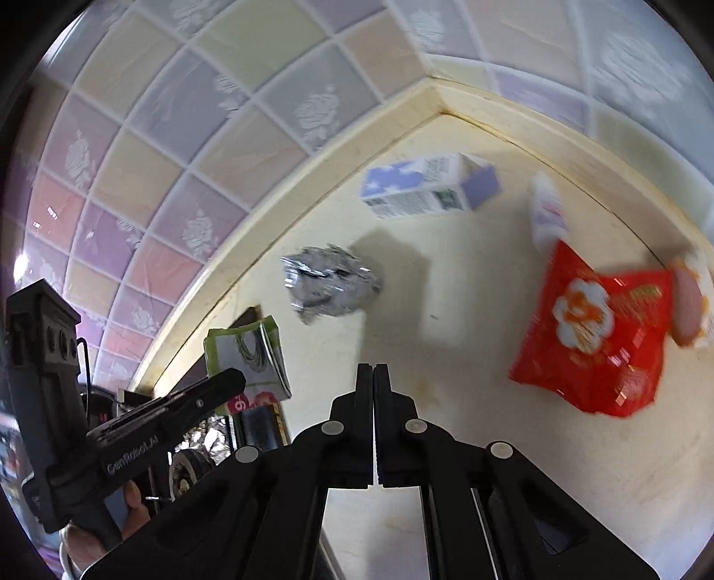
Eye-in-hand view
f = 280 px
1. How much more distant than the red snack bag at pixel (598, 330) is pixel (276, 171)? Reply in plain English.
About 160 millimeters.
